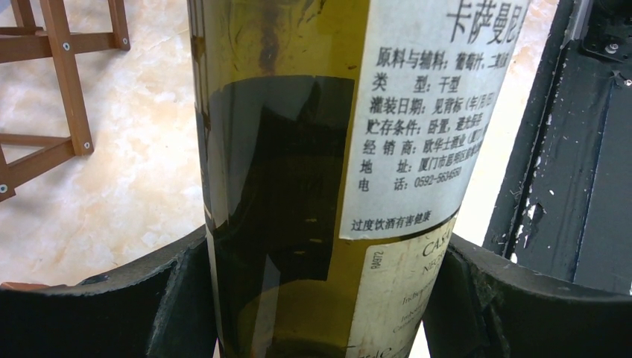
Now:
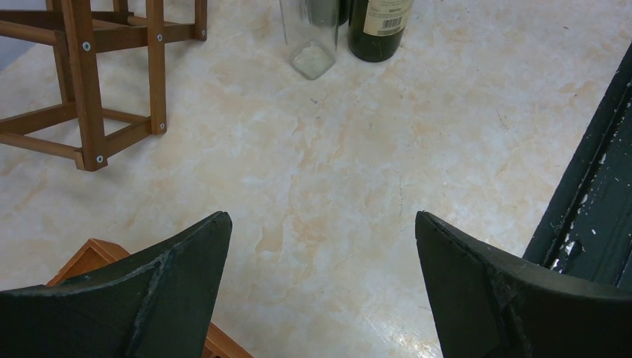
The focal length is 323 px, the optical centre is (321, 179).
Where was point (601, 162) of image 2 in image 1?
[548, 123]
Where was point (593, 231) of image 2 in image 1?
[551, 192]
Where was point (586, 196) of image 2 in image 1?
[540, 158]
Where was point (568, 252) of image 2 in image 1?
[531, 216]
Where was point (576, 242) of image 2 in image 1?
[537, 205]
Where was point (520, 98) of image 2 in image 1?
hidden
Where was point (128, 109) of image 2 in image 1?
[45, 132]
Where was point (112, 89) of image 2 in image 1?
[26, 112]
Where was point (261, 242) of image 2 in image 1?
hidden
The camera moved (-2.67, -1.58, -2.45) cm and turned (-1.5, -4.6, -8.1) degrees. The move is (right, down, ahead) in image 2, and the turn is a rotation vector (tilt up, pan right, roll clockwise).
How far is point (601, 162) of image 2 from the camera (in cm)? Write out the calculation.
Match in image 1: (548, 123)
Lens distortion: small
Without the rotation = (548, 123) rotated by (1.5, 4.6, 8.1) degrees = (597, 147)
Disparity in y = 147 - 162 = -15 px
Pixels from centre = 147 - 179 = -32 px
Depth = (focal length × move down - pixels from centre × move ahead) / disparity = (323 × (-1.58) - (-32) × (-2.45)) / (-15) = (-510.34 - 78.4) / (-15) = -588.74 / (-15) = 39.2 cm
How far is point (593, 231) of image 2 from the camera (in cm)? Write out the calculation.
Match in image 1: (551, 192)
Lens distortion: small
Without the rotation = (551, 192) rotated by (1.5, 4.6, 8.1) degrees = (588, 220)
Disparity in y = 220 - 231 = -11 px
Pixels from centre = 220 - 179 = 41 px
Depth = (focal length × move down - pixels from centre × move ahead) / disparity = (323 × (-1.58) - 41 × (-2.45)) / (-11) = (-510.34 - (-100.45)) / (-11) = -409.89 / (-11) = 37.3 cm
